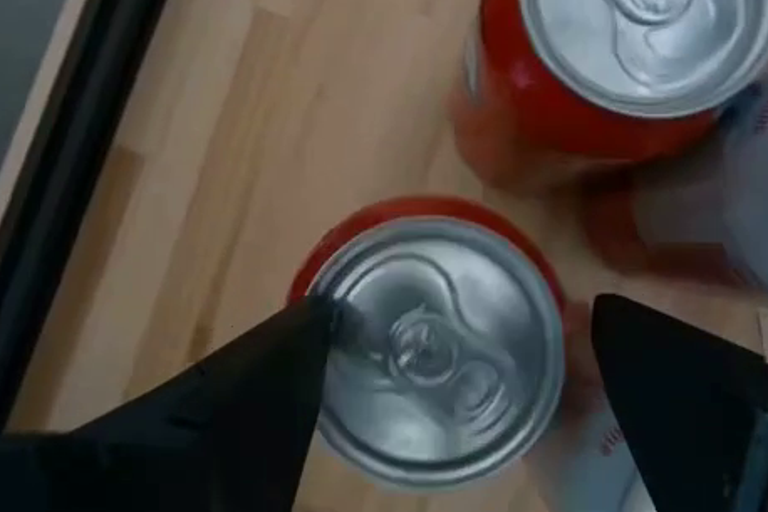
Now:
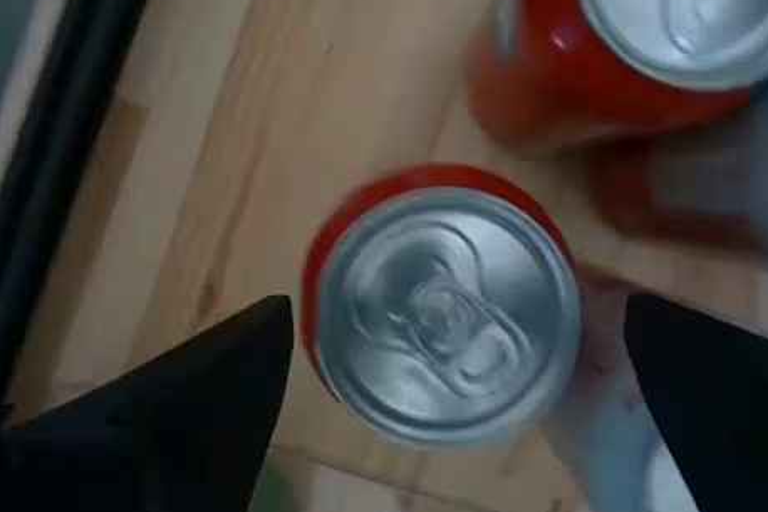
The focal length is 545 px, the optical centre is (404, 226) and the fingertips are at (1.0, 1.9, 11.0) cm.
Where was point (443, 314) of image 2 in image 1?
[426, 348]
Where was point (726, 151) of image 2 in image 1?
[701, 182]
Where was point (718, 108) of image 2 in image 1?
[682, 137]
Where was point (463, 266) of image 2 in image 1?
[445, 297]
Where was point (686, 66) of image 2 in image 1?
[644, 97]
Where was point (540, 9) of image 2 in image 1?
[496, 47]
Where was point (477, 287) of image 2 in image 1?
[459, 320]
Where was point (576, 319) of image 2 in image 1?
[560, 351]
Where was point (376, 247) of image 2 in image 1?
[354, 280]
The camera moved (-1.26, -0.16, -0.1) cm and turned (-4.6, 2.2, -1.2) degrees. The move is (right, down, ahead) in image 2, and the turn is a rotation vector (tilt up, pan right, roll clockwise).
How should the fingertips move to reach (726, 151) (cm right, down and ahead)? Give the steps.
In image 1: (701, 182)
Lens distortion: small
Corrected for the turn = (701, 182) rotated by (4.6, -2.2, 1.2) degrees = (678, 145)
Parallax in x = 678 - 726 = -48 px
Pixels from centre = 678 - 404 = 274 px
Depth = (focal length * move right - pixels from centre * move ahead) / parallax = (545 * (-1.26) - 274 * (-0.1)) / (-48) = (-686.7 - (-27.4)) / (-48) = -659.3 / (-48) = 13.7 cm
Right of the camera = (x - centre x) * depth / focal length = (726 - 404) * 13.7 / 545 = 8.1 cm
Down from the camera = (y - centre y) * depth / focal length = (151 - 226) * 13.7 / 545 = -1.9 cm
Offset = (right, down, depth) - fingertips = (8.1, -1.9, 13.7) - (1.0, 1.9, 11.0) = (7.1, -3.8, 2.7) cm
Would closing now pinch that exact spot? no
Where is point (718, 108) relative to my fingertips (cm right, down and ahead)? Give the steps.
In image 1: (682, 137)
Lens distortion: small
Corrected for the turn = (682, 137) rotated by (4.6, -2.2, 1.2) degrees = (663, 99)
Parallax in x = 663 - 718 = -55 px
Pixels from centre = 663 - 404 = 259 px
Depth = (focal length * move right - pixels from centre * move ahead) / parallax = (545 * (-1.26) - 259 * (-0.1)) / (-55) = (-686.7 - (-25.9)) / (-55) = -660.8 / (-55) = 12.0 cm
Right of the camera = (x - centre x) * depth / focal length = (718 - 404) * 12.0 / 545 = 6.9 cm
Down from the camera = (y - centre y) * depth / focal length = (108 - 226) * 12.0 / 545 = -2.6 cm
Offset = (right, down, depth) - fingertips = (6.9, -2.6, 12.0) - (1.0, 1.9, 11.0) = (5.9, -4.5, 1.0) cm
Would closing now pinch that exact spot? no
